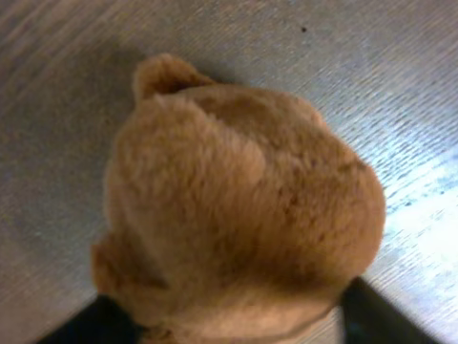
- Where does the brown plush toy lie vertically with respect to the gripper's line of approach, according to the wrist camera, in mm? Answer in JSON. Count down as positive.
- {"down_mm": -22}
